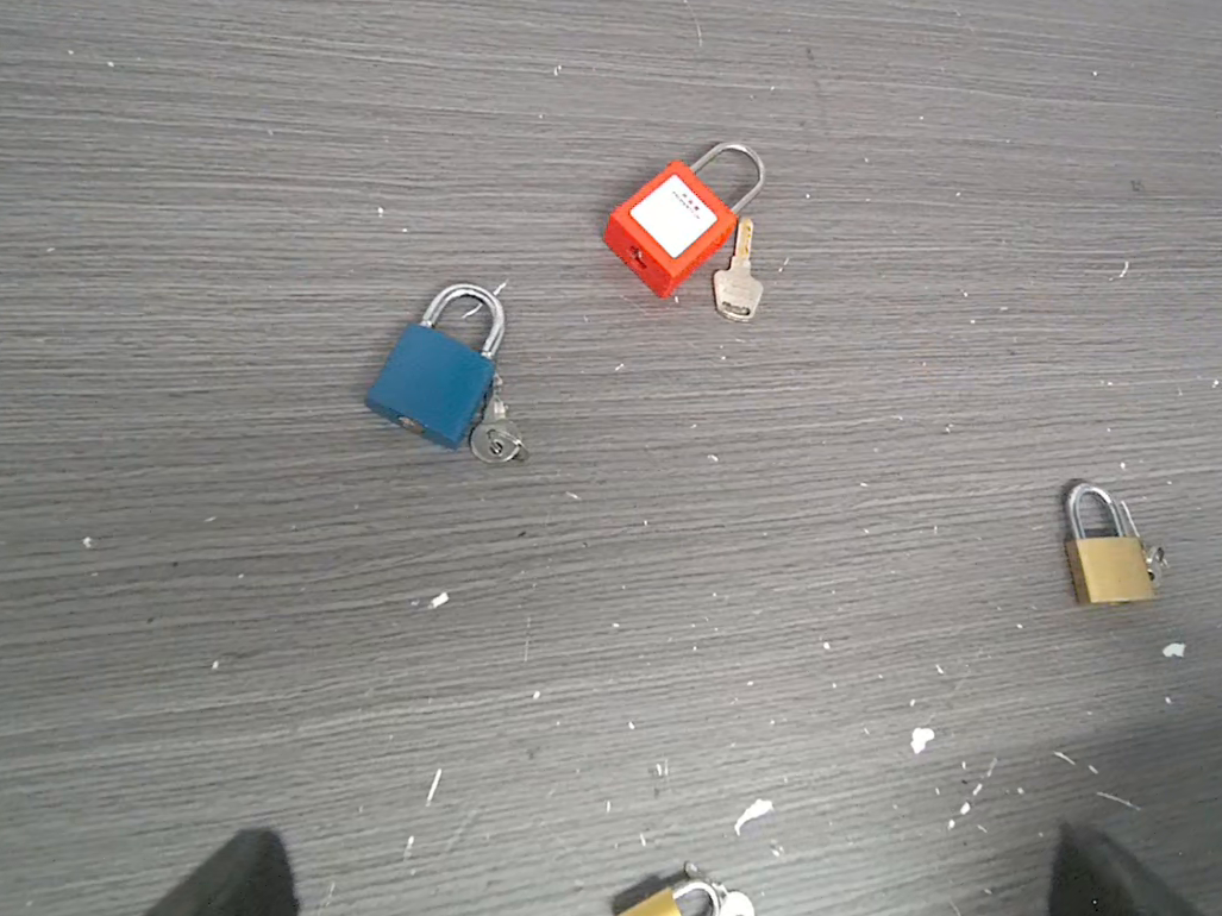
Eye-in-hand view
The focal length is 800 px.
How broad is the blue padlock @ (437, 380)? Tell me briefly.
Looks like 0.038 meters.
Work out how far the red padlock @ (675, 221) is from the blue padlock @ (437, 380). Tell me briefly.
Straight line: 0.122 meters.
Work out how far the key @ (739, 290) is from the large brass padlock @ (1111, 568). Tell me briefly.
It's about 0.202 meters.
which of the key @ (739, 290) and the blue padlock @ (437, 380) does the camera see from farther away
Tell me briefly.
Farther: the key
